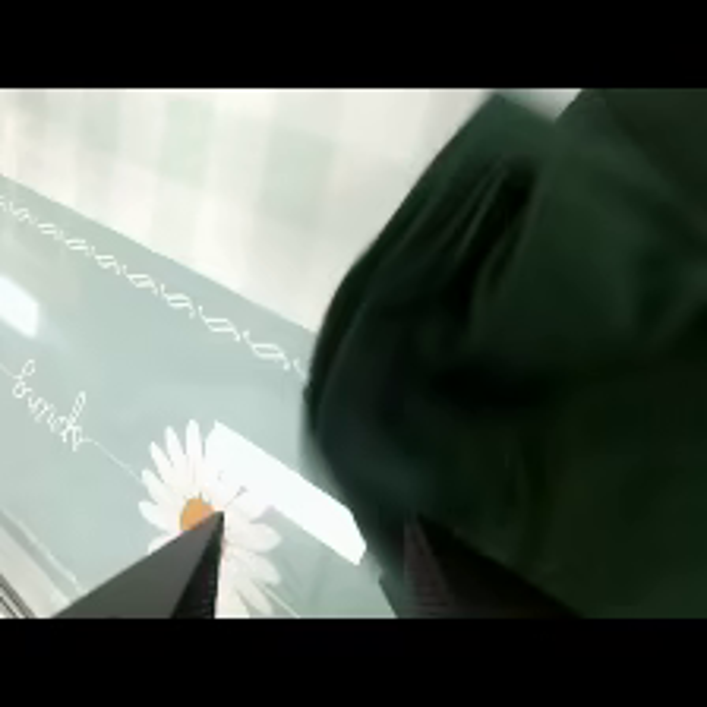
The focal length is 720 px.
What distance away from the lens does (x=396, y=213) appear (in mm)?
283

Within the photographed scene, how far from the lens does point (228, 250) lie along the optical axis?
0.359 metres

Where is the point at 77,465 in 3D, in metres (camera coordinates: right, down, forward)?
(-0.163, 0.052, 0.513)

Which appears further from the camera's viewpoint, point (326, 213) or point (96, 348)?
point (96, 348)

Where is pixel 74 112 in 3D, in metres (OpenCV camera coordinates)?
(-0.141, -0.170, 0.438)

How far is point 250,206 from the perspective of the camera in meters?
0.342

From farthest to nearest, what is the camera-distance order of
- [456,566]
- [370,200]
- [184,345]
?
[184,345] > [370,200] > [456,566]

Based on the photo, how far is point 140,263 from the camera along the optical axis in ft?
1.362

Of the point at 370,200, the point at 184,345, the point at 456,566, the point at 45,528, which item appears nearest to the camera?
the point at 456,566

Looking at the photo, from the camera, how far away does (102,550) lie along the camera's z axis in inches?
20.06

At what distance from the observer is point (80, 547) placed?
532 mm

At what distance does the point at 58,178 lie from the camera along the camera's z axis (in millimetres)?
465

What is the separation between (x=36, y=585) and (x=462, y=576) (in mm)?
534

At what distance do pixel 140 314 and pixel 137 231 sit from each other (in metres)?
0.047

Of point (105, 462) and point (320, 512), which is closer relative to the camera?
point (320, 512)

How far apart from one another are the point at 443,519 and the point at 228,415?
5.39 inches

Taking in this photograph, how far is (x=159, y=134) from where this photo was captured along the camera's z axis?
384 millimetres

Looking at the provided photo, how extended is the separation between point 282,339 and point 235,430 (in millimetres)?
64

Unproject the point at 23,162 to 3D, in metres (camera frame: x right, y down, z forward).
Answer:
(-0.193, -0.157, 0.494)

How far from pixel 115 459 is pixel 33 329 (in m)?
0.128

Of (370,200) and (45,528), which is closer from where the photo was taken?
(370,200)

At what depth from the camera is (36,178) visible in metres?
0.484
